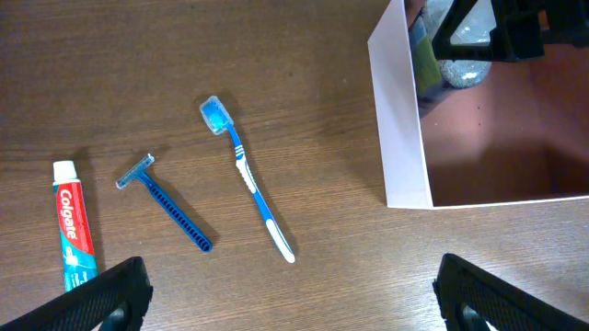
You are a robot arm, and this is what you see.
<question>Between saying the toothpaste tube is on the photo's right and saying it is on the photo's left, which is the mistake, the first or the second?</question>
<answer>The first.</answer>
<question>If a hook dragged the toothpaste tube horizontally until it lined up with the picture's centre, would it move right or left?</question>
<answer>Right.</answer>
